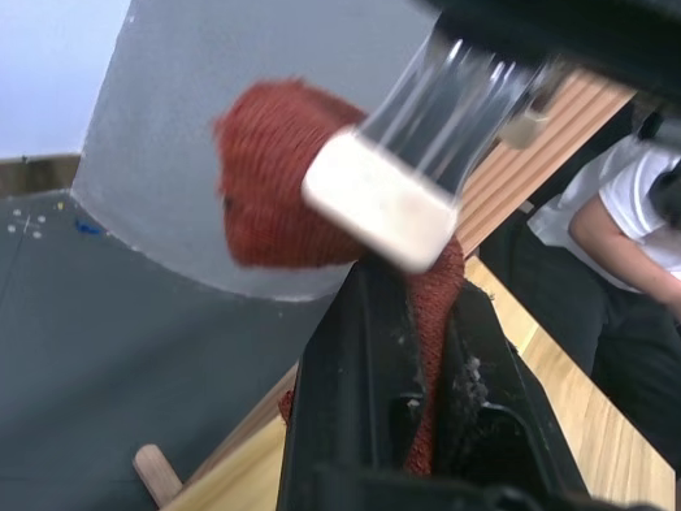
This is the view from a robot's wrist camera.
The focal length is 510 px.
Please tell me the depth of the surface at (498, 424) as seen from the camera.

2.4 inches

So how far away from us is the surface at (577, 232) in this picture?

37.5 inches

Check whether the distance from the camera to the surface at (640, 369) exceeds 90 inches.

no

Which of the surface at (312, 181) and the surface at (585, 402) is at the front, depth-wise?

the surface at (312, 181)

